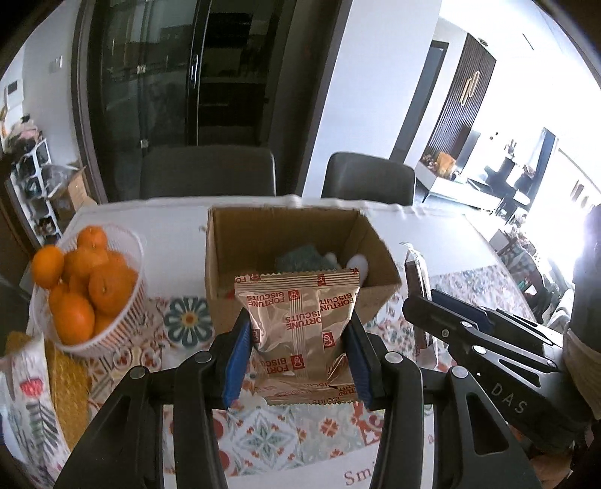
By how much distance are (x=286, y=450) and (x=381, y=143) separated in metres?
1.680

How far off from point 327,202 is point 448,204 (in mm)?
2708

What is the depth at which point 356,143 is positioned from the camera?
1380 mm

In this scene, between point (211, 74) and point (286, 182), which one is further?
point (211, 74)

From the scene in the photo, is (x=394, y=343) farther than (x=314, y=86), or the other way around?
(x=314, y=86)

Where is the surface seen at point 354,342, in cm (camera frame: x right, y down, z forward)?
(2.4, 3.7, 9.3)

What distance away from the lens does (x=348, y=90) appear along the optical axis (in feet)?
3.548

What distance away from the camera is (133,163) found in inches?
46.43

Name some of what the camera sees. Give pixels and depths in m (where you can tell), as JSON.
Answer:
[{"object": "gold woven mat", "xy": [64, 376]}, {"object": "open cardboard box", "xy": [225, 263], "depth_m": 0.382}]

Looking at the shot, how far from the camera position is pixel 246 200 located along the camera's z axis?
57.2cm

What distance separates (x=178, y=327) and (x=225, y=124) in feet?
10.198

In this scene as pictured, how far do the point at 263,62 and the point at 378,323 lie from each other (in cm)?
336.5

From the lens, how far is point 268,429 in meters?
0.250

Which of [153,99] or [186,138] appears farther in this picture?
[186,138]

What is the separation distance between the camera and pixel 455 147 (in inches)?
90.65

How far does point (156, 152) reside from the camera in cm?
46.9

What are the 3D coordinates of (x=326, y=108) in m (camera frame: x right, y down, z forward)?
(0.167, -0.867, 1.153)

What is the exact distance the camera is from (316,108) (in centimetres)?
114.8
